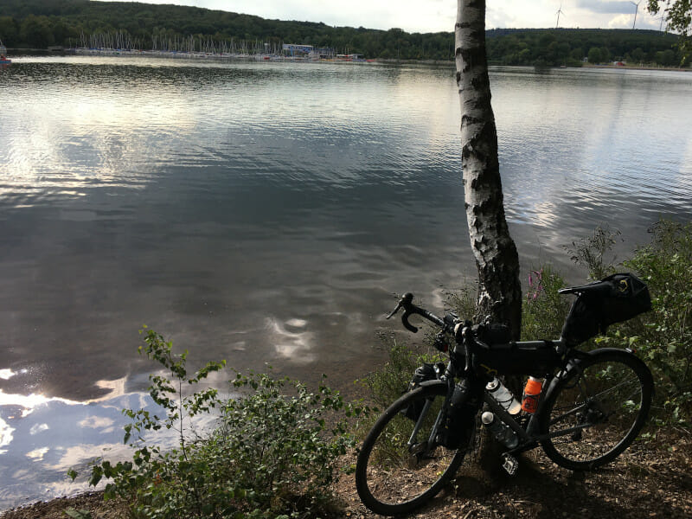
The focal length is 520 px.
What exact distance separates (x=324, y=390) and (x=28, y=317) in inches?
325

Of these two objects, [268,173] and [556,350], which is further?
[268,173]

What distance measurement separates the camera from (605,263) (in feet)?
41.6

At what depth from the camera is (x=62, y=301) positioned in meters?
10.7

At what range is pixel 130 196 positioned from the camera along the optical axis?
18594mm

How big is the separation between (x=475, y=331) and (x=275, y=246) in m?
11.4

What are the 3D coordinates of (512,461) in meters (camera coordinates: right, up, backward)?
(1.23, -1.50, -3.82)

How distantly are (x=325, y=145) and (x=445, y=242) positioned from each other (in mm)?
15750

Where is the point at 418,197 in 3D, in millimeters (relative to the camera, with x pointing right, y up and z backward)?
(2752, 2357, -19656)

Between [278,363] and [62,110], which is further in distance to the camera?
[62,110]

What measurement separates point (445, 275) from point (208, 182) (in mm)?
12036

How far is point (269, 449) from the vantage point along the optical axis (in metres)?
4.01

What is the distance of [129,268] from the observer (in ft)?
41.2

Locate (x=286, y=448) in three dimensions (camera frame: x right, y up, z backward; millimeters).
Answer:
(-440, -1403, -3828)

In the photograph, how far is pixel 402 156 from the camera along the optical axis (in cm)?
2664

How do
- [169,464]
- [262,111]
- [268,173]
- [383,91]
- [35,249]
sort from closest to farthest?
1. [169,464]
2. [35,249]
3. [268,173]
4. [262,111]
5. [383,91]

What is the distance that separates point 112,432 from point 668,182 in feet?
76.8

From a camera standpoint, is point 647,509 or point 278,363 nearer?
point 647,509

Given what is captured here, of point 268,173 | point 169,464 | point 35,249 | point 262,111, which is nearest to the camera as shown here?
point 169,464

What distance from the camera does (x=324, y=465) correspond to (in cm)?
392

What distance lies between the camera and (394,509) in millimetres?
3822

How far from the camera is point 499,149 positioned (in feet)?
92.4

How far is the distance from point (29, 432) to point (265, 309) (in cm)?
473
